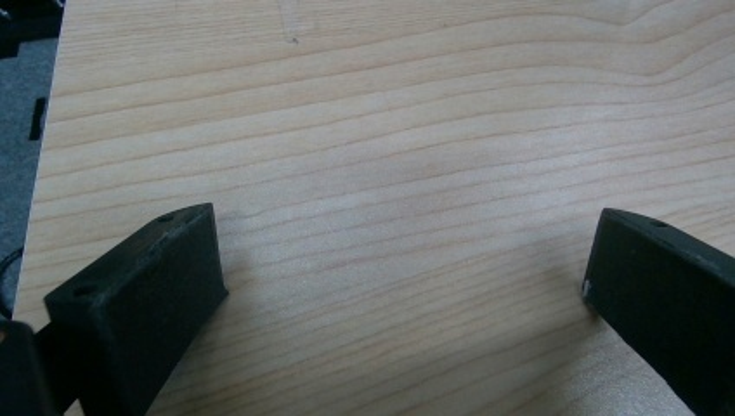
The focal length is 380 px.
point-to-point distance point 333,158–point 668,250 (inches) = 3.2
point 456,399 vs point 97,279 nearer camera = point 97,279
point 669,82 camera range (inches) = 5.0
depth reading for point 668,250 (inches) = 2.5
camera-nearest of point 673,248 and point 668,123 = point 673,248
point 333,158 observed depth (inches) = 4.5
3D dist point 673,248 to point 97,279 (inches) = 3.6
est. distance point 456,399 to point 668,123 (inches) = 4.3
